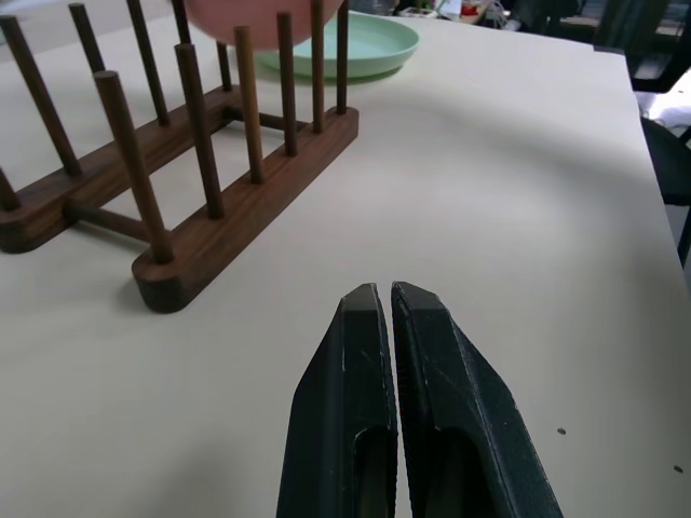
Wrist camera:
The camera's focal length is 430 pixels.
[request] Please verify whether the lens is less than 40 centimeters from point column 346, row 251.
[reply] Yes.
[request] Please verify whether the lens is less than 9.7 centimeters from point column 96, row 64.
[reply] No.
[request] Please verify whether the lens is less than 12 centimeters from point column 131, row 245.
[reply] No.
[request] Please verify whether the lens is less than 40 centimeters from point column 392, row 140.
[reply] Yes.
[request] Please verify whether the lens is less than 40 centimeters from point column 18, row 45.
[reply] Yes.
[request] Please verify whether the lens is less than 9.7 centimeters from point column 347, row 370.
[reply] Yes.
